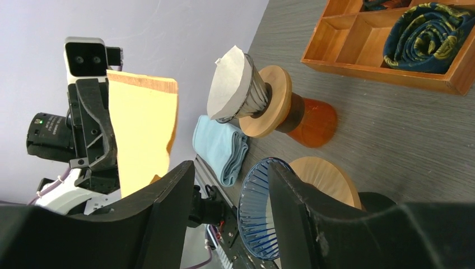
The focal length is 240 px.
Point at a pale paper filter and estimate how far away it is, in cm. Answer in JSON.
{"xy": [231, 78], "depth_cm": 33.0}
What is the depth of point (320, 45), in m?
0.48
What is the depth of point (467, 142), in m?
0.27
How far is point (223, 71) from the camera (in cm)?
35.9
